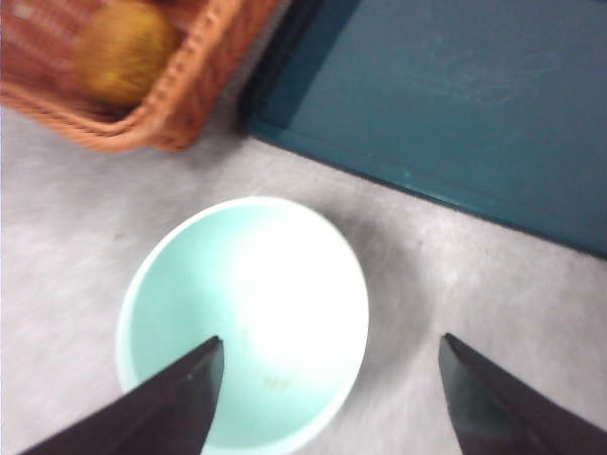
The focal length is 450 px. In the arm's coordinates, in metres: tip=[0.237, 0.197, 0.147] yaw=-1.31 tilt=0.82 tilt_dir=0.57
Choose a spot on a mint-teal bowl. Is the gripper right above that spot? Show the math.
Mint-teal bowl: at (241, 323)
Going straight down, the gripper lands at: (405, 388)
Gap right in the image ≈ -0.091 m
Gap up in the image ≈ 0.037 m
Image right, in the arm's axes = (cos(yaw), sin(yaw)) = (cos(-1.31), sin(-1.31)) = (0.258, -0.966)
Image up, in the arm's axes = (-sin(yaw), cos(yaw)) = (0.966, 0.258)
Move = gap right * image right + gap up * image up = -0.091 * (0.258, -0.966) + 0.037 * (0.966, 0.258) = (0.012, 0.097) m
New position = tip + move = (0.237, 0.197) + (0.012, 0.097) = (0.249, 0.294) m
Distance to move = sqrt(0.012^2 + 0.097^2) = 0.098 m
Lined up (within 0.02 m)? 0.098 >= 0.02, so no
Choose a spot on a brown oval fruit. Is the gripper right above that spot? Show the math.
Brown oval fruit: at (125, 46)
Going straight down, the gripper lands at: (405, 388)
Gap right in the image ≈ -0.163 m
Gap up in the image ≈ 0.213 m
Image right, in the arm's axes = (cos(yaw), sin(yaw)) = (cos(-1.31), sin(-1.31)) = (0.258, -0.966)
Image up, in the arm's axes = (-sin(yaw), cos(yaw)) = (0.966, 0.258)
Move = gap right * image right + gap up * image up = -0.163 * (0.258, -0.966) + 0.213 * (0.966, 0.258) = (0.164, 0.212) m
New position = tip + move = (0.237, 0.197) + (0.164, 0.212) = (0.401, 0.409) m
Distance to move = sqrt(0.164^2 + 0.212^2) = 0.268 m
Lined up (within 0.02 m)? 0.268 >= 0.02, so no
